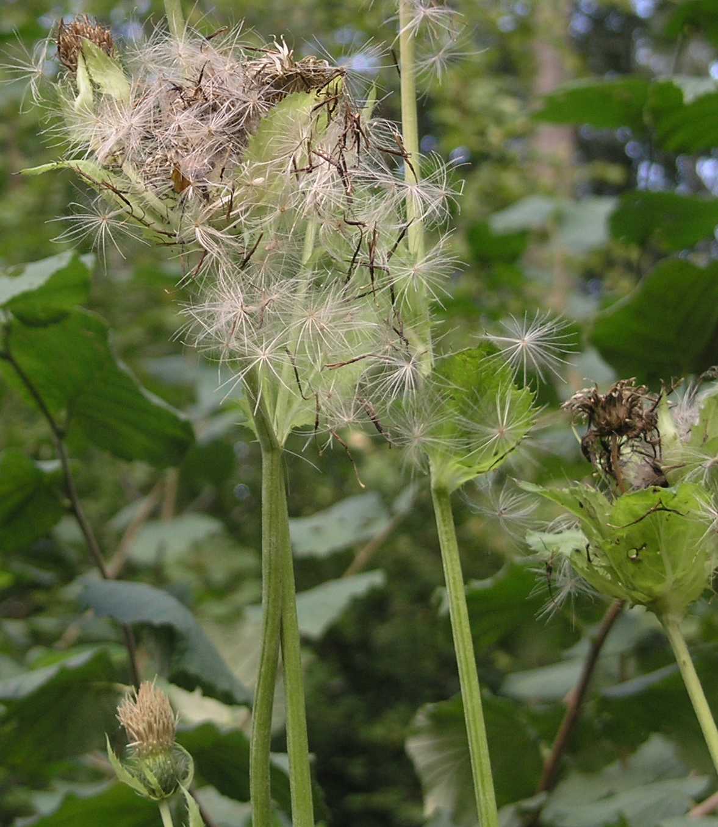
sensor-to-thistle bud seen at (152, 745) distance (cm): 35.8
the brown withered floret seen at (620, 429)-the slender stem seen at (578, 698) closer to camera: brown withered floret
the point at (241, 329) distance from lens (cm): 36.4
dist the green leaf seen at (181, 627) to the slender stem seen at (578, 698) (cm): 13.5
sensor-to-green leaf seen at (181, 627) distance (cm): 52.0
